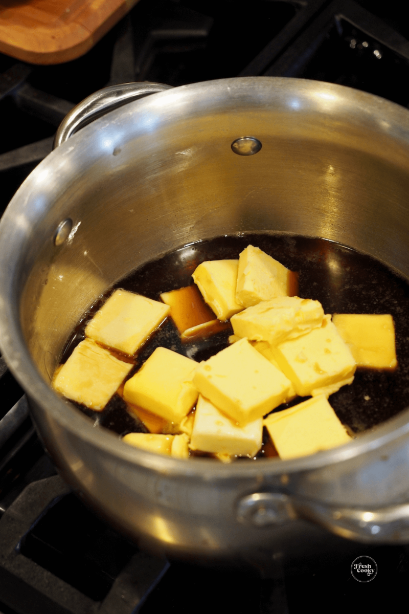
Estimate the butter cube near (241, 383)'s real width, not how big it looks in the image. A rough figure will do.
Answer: 0.04 m
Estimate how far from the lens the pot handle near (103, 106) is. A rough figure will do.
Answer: 0.43 m
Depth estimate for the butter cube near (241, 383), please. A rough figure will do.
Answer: 0.40 m
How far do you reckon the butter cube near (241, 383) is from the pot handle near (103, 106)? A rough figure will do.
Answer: 0.16 m
